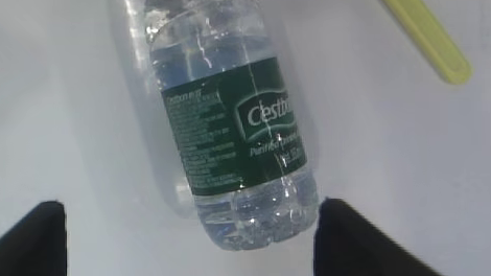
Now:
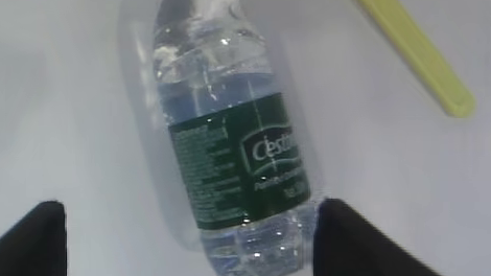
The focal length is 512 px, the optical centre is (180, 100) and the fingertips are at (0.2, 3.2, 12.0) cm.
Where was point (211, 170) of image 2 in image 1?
[205, 136]
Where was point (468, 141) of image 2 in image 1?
[464, 109]
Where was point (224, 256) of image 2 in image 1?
[219, 222]
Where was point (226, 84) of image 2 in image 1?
[219, 48]
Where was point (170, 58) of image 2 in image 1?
[162, 21]
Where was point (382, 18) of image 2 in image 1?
out of view
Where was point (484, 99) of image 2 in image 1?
[480, 67]
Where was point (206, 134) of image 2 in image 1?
[199, 99]
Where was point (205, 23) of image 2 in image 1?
out of view
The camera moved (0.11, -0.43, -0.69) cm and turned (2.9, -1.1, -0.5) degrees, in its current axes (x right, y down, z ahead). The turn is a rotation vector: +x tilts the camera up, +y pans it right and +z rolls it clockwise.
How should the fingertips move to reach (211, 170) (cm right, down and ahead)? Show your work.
In image 1: (205, 136)
Lens distortion: small
Corrected for the turn = (205, 136) rotated by (-2.9, 1.1, 0.5) degrees = (215, 162)
Disparity in y = 162 - 170 = -8 px, too small to triangulate
Depth by eye ≈ 23.7 cm
Right of the camera = (x - centre x) * depth / focal length = (211 - 180) * 23.7 / 512 = 1.4 cm
Down from the camera = (y - centre y) * depth / focal length = (170 - 100) * 23.7 / 512 = 3.2 cm
From the fingertips = (right, down, depth) - fingertips = (1.4, 3.2, 23.7) - (0.2, 3.2, 12.0) = (1.2, 0.0, 11.7) cm
Would closing now pinch that exact spot? no
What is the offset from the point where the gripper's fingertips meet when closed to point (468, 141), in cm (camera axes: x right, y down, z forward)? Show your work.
In image 1: (464, 109)
Lens distortion: small
Corrected for the turn = (464, 109) rotated by (-2.9, 1.1, 0.5) degrees = (477, 138)
Disparity in x = 477 - 468 = 9 px, too small to triangulate
Depth by eye ≈ 29.8 cm
Right of the camera ≈ 16.5 cm
Down from the camera ≈ 2.3 cm
From the fingertips = (right, down, depth) - fingertips = (16.5, 2.3, 29.8) - (0.2, 3.2, 12.0) = (16.3, -0.9, 17.8) cm
Would closing now pinch that exact spot? no
